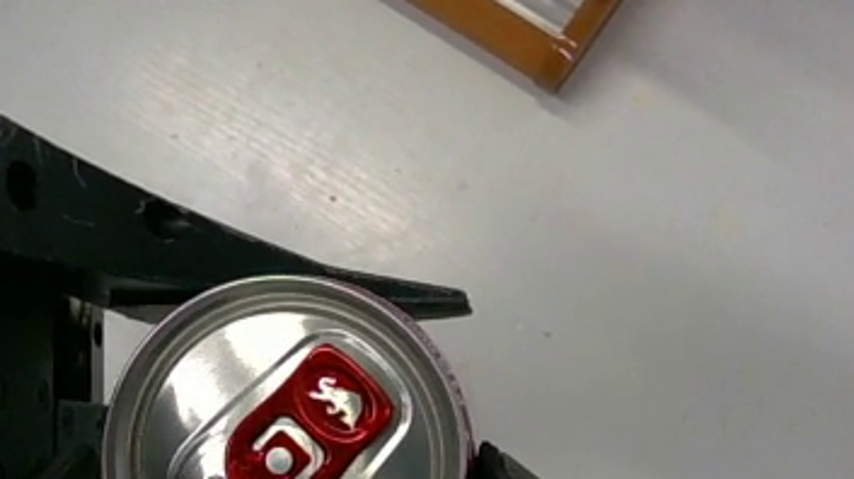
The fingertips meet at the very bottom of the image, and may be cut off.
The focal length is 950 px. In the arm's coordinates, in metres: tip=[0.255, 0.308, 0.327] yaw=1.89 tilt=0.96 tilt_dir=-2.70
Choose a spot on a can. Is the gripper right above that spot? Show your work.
Can: pixel (286, 441)
Spot straight below the gripper: (279, 470)
Gap right in the picture ~ 0.003 m
Gap up in the picture ~ 0.004 m
Picture right, in the arm's axes = (cos(yaw), sin(yaw)) = (cos(1.89), sin(1.89)) = (-0.314, 0.949)
Picture up, in the arm's axes = (-sin(yaw), cos(yaw)) = (-0.949, -0.314)
Move = gap right * picture right + gap up * picture up = 0.003 * (-0.314, 0.949) + 0.004 * (-0.949, -0.314) = (-0.005, 0.002) m
New position = tip + move = (0.255, 0.308) + (-0.005, 0.002) = (0.250, 0.310) m
Length of the move = sqrt((-0.005)**2 + 0.002**2) = 0.005 m
Lined up (within 0.02 m)? 0.005 < 0.02, so yes
